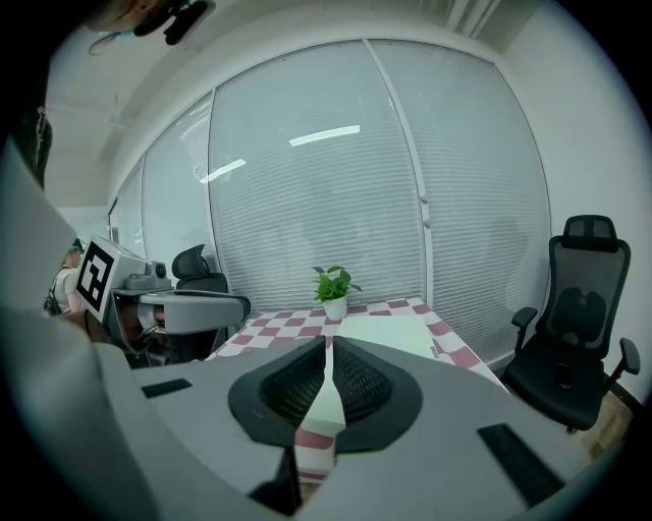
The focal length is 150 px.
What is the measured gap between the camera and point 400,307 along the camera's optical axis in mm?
589

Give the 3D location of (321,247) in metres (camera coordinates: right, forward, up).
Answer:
(-0.024, 0.717, 0.054)

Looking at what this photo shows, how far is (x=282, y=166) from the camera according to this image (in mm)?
674

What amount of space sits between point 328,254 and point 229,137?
0.912 m

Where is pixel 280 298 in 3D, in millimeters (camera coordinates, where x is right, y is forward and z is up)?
(-244, 787, -210)

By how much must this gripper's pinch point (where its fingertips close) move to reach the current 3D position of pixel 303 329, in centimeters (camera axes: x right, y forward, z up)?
(-8.5, 46.3, -22.1)

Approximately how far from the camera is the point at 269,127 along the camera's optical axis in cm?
64.7

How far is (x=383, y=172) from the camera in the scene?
62.5 cm

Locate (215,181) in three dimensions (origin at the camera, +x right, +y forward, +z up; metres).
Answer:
(-0.653, 0.733, 0.458)

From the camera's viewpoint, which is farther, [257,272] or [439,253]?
[257,272]

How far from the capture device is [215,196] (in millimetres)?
748

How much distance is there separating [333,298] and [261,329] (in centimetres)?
34.7

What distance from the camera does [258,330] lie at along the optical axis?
59.9cm

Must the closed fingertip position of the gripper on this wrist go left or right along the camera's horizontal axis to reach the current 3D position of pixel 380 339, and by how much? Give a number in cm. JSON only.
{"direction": "right", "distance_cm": 14.8}

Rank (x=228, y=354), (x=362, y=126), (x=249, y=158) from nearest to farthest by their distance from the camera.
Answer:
(x=228, y=354)
(x=362, y=126)
(x=249, y=158)

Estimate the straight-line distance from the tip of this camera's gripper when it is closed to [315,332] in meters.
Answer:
0.480

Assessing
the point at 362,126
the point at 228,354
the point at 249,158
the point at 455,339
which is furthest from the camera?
the point at 249,158

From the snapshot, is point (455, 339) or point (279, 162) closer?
point (455, 339)

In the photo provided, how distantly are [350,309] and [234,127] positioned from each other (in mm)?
1208

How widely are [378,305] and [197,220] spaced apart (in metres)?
1.145

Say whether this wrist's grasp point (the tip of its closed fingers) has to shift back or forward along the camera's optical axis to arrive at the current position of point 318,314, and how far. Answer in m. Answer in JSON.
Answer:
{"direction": "forward", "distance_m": 0.563}

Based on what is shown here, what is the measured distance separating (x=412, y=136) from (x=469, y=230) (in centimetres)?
52.6

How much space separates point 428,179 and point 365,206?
330 millimetres

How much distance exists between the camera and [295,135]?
641 mm

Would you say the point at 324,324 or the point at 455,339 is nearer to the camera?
the point at 455,339

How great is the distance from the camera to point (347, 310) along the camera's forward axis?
0.662 m

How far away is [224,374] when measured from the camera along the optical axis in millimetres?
51
